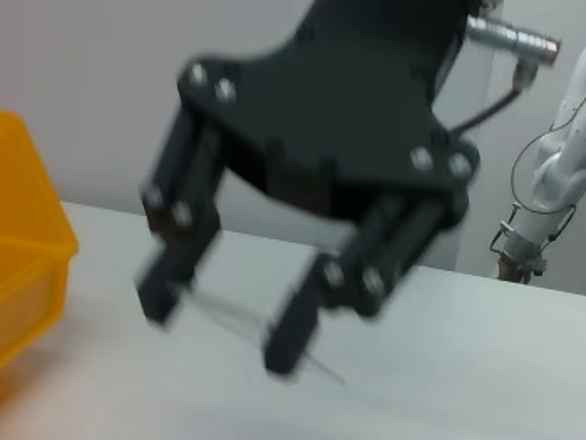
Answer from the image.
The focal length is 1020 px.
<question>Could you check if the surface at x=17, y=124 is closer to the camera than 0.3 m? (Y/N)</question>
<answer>N</answer>
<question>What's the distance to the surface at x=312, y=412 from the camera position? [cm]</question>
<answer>Measured from the camera, the surface at x=312, y=412 is 49.2 cm away.</answer>
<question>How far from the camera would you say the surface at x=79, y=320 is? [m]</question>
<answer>Seen from the camera, the surface at x=79, y=320 lies at a depth of 0.569 m.</answer>
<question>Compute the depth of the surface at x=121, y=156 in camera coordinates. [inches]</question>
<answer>Looking through the camera, the surface at x=121, y=156 is about 32.5 in away.</answer>
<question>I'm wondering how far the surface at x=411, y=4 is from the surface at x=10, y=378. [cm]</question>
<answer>The real-world distance between the surface at x=10, y=378 and the surface at x=411, y=4 is approximately 26.3 cm.</answer>
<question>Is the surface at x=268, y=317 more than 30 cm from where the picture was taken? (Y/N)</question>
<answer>Y</answer>
